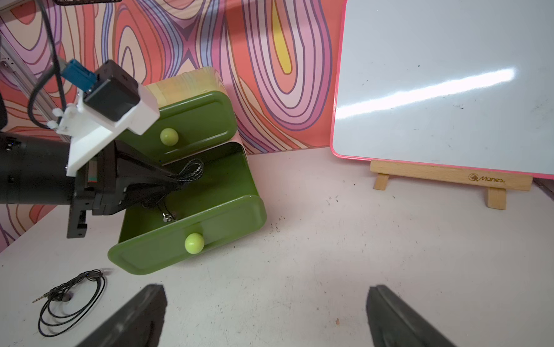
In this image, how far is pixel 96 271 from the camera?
0.384 meters

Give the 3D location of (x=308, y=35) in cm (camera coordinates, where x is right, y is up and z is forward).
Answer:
(6.6, 27.9, 46.3)

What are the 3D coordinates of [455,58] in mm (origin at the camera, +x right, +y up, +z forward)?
(265, 159, 326)

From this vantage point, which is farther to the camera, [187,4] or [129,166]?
[187,4]

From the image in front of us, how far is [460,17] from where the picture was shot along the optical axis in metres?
0.319

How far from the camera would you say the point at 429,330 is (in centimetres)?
6.7

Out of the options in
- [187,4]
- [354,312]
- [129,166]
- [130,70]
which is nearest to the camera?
[129,166]

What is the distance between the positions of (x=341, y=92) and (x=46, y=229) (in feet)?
2.615

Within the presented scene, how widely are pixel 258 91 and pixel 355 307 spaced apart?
46.8cm

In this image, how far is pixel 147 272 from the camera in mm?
283

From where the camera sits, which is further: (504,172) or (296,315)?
(504,172)

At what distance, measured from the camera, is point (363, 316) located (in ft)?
0.844

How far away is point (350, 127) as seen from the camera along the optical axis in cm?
40.7

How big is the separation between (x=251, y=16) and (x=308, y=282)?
1.637 feet

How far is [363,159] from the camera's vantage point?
0.403 m

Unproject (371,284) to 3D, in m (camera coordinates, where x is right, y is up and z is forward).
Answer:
(0.126, -0.138, 0.283)

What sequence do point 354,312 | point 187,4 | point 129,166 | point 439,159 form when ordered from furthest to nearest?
point 187,4 → point 439,159 → point 354,312 → point 129,166

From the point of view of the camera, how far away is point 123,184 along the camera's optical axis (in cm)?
22.8

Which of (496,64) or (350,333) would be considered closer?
(350,333)

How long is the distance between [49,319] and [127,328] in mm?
458

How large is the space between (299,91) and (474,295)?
0.456 m

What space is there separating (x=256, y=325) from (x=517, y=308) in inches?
11.64

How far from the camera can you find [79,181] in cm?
19.6
